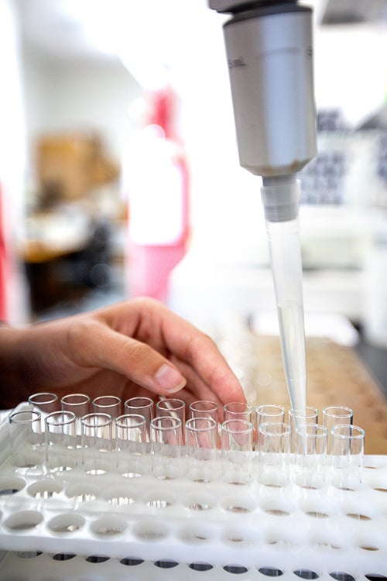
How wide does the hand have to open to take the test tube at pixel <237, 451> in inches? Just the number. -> 0.5
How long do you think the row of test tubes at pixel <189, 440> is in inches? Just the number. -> 5.6
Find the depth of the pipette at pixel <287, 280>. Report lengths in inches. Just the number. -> 13.2
